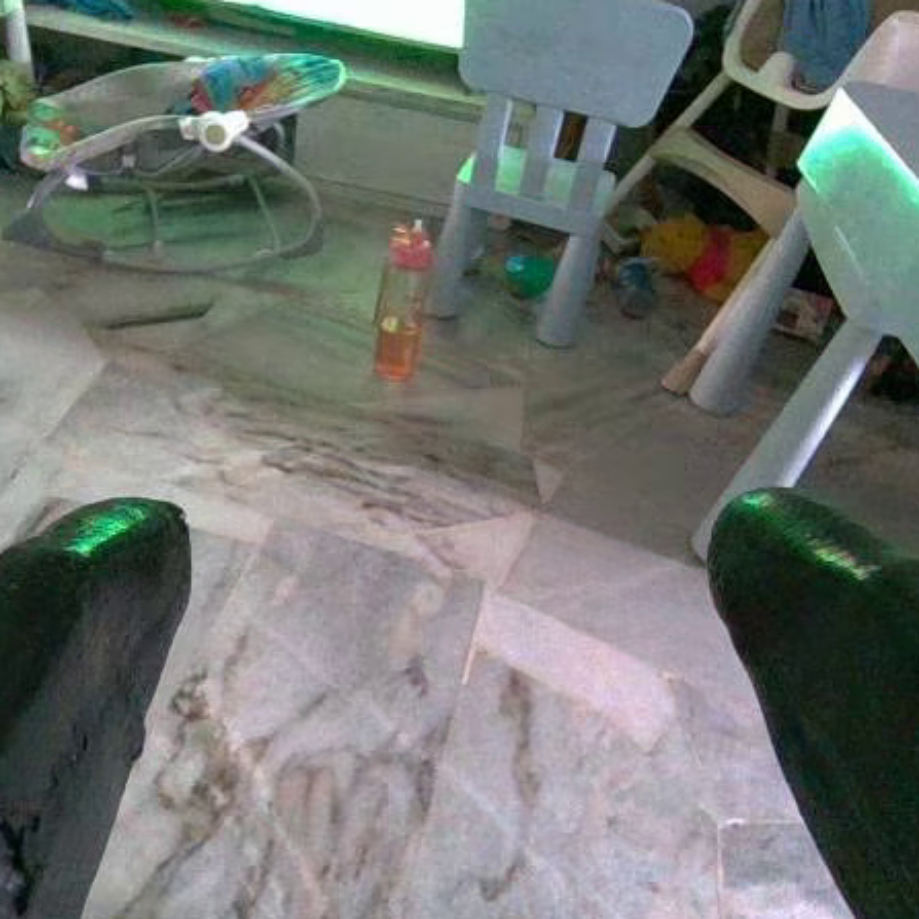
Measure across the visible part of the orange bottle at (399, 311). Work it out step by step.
True size ~ 27.2 cm
Opposite edges: (390, 379), (412, 227)
Apparent size = sqrt((412 - 390)**2 + (379 - 227)**2) = 154 px
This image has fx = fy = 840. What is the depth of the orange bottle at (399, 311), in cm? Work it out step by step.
Depth = focal length * true size / apparent size = 840 * 27.2 / 154 = 148.4 cm
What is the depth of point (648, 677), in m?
1.07
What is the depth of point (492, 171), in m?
1.52
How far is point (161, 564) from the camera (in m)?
0.09
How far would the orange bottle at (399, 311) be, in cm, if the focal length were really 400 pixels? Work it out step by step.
Depth = focal length * true size / apparent size = 400 * 27.2 / 154 = 70.6 cm
